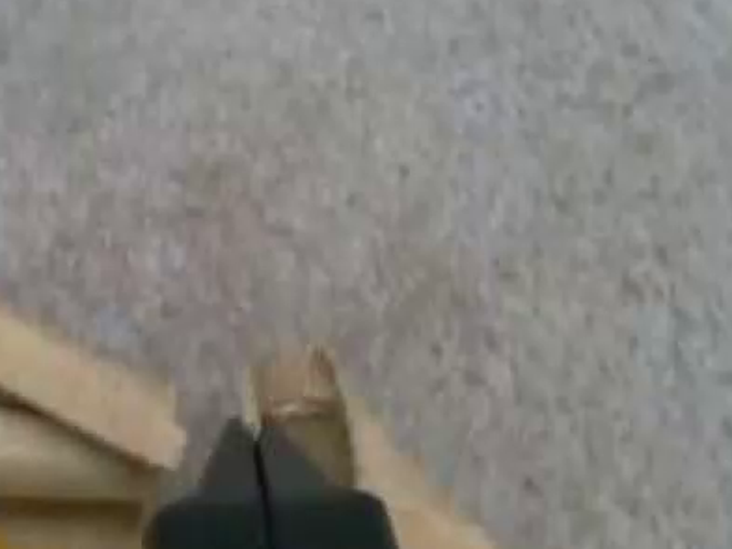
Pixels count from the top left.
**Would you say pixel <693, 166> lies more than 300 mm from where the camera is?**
no

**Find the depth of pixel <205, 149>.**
187 mm

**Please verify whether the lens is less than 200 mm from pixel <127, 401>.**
yes

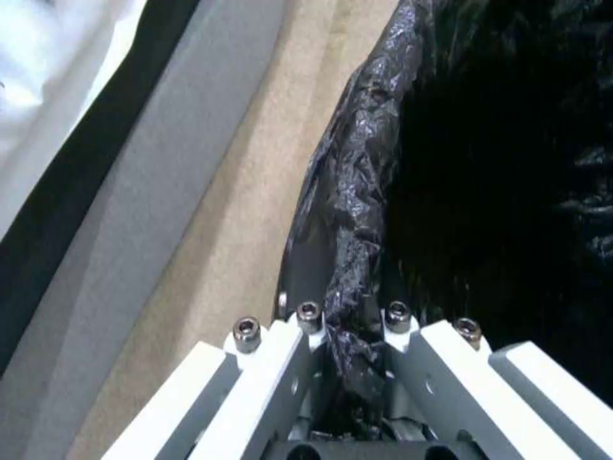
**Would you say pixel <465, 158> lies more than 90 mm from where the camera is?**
yes

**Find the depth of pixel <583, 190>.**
178 mm

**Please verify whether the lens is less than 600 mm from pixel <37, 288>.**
yes

